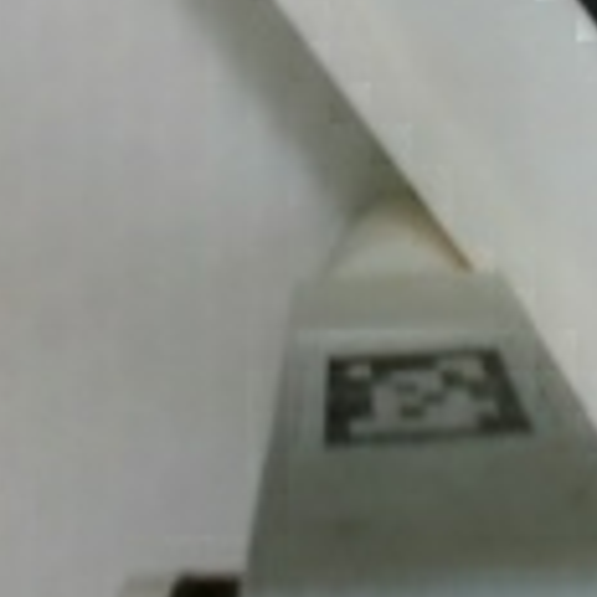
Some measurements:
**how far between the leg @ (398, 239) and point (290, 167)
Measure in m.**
0.024 metres.

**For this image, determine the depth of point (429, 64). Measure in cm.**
11.6 centimetres.

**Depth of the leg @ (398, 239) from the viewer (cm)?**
13.1 centimetres.

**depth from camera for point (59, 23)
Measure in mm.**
149 millimetres.

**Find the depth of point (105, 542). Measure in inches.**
6.3 inches.

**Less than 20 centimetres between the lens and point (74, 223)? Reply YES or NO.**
YES.

